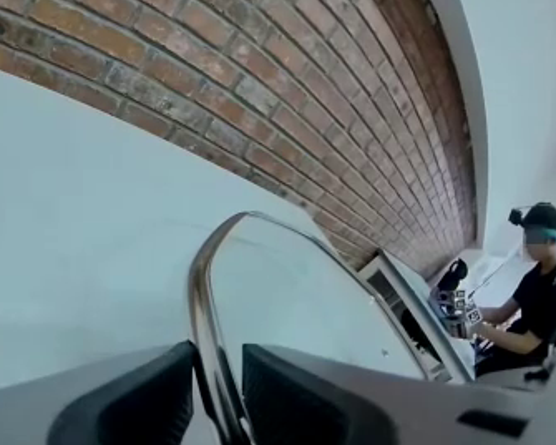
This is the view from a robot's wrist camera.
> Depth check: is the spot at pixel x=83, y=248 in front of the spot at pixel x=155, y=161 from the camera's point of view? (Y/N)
Y
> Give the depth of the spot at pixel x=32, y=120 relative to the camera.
187 mm
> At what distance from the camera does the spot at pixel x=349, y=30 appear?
544 mm
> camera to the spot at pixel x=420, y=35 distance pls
640 mm
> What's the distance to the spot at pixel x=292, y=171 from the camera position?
769 mm
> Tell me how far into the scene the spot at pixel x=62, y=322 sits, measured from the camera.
103 mm
